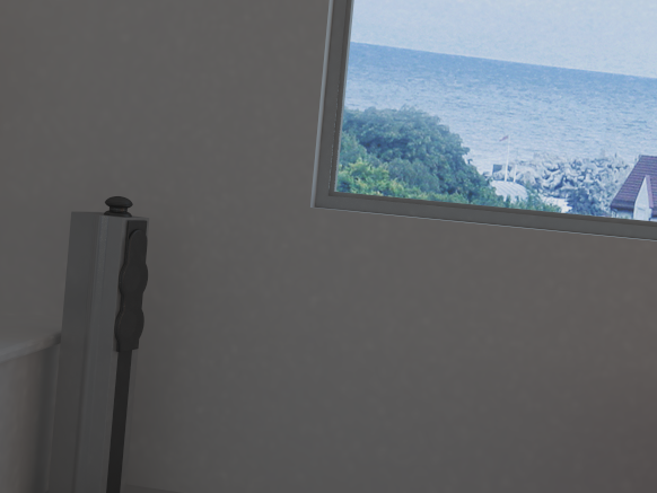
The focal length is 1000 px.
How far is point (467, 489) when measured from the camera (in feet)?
12.8

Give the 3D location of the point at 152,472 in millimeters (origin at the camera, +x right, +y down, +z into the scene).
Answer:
(-714, 917, 4084)

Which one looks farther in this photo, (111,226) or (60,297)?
(60,297)

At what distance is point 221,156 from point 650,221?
1.68 m

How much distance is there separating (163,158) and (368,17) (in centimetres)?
100

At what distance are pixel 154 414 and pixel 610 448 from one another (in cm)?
179

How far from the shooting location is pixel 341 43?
157 inches

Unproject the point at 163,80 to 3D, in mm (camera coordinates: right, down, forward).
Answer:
(-665, -667, 3995)

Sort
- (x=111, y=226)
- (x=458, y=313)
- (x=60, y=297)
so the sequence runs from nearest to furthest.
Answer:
(x=111, y=226), (x=458, y=313), (x=60, y=297)

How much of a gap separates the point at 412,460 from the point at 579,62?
1672 mm

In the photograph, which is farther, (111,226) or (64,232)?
(64,232)

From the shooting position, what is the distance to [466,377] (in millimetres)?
3868

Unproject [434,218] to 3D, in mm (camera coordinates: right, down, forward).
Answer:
(416, -112, 3957)

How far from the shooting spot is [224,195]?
398 centimetres

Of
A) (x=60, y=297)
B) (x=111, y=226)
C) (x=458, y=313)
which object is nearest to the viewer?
(x=111, y=226)

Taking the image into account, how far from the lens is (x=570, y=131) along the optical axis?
153 inches

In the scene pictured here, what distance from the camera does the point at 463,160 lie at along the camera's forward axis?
3.95 metres

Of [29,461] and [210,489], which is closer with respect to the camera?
[29,461]

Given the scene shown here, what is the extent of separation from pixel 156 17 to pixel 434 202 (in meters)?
1.34

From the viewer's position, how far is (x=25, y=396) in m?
3.64

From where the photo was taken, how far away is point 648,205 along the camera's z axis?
3854 millimetres

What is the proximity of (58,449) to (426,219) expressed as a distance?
163 centimetres

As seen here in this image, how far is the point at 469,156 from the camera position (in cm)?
395
